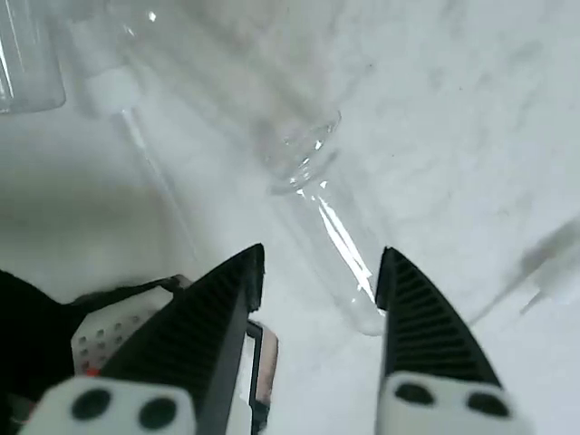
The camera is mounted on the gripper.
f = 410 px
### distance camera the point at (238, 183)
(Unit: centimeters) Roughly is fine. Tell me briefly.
Its depth is about 21 centimetres.

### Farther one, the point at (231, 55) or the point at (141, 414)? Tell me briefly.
The point at (231, 55) sits farther back.

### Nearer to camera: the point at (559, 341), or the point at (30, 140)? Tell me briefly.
The point at (30, 140) is nearer the lens.

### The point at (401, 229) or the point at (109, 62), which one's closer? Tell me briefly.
The point at (109, 62) is the nearer one.

